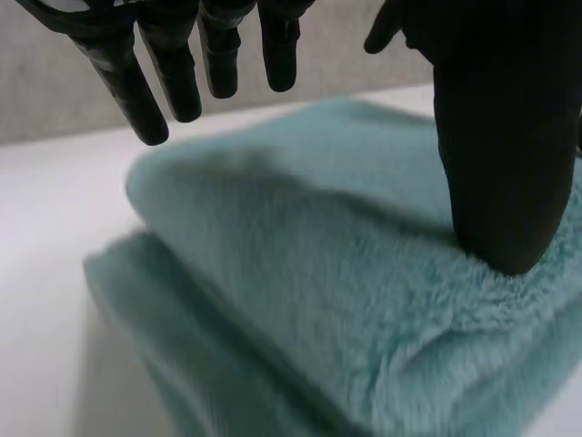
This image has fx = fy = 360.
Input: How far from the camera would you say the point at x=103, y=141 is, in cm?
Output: 51.4
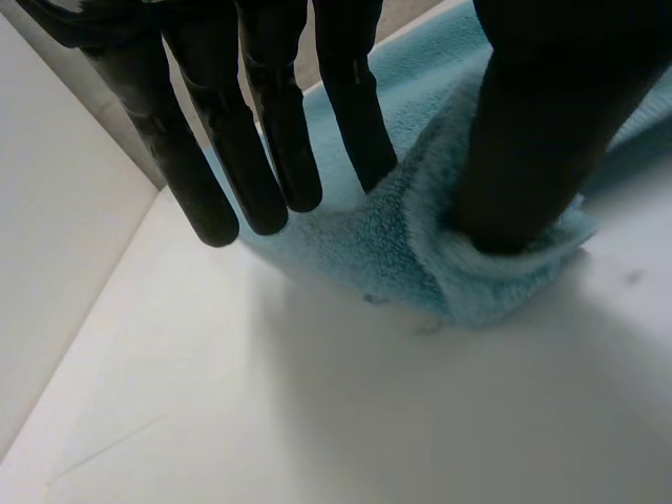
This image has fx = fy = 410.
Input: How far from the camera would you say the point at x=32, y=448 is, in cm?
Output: 23.0
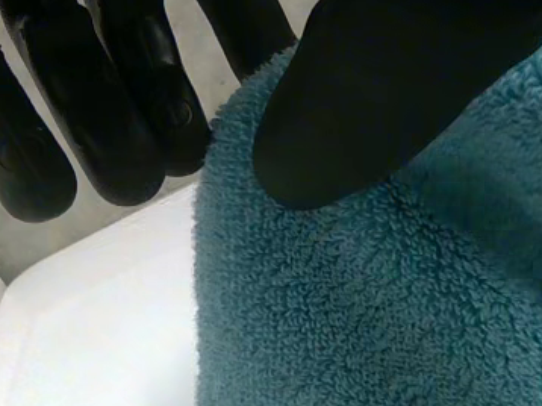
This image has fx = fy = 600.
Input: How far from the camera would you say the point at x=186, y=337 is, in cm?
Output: 43.7
